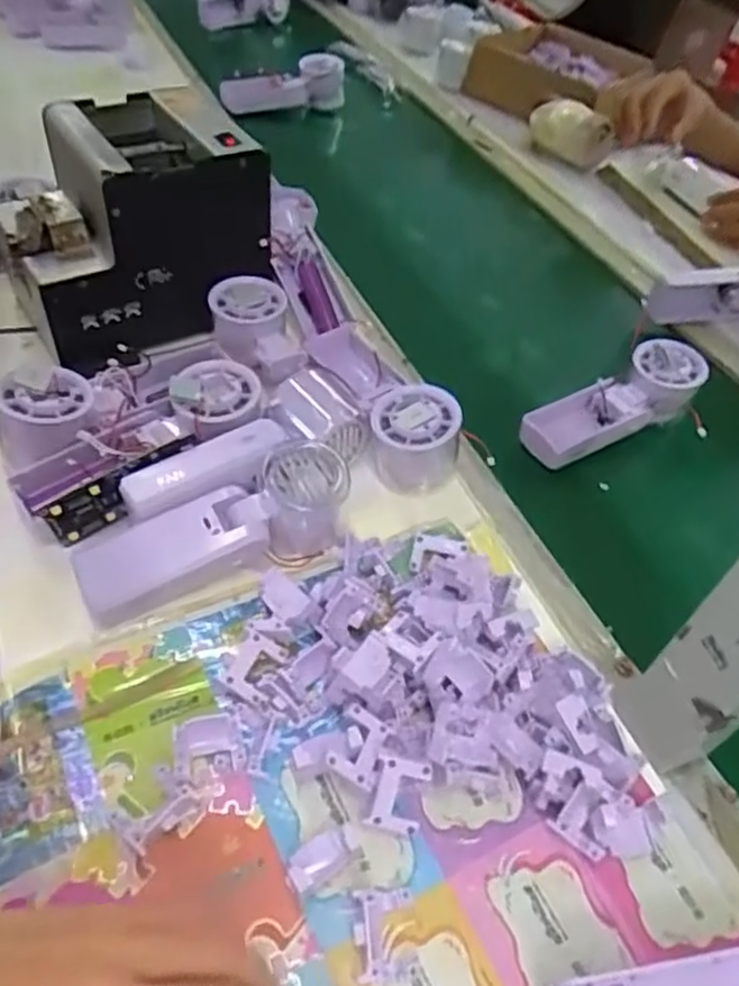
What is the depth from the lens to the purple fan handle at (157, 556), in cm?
42.2
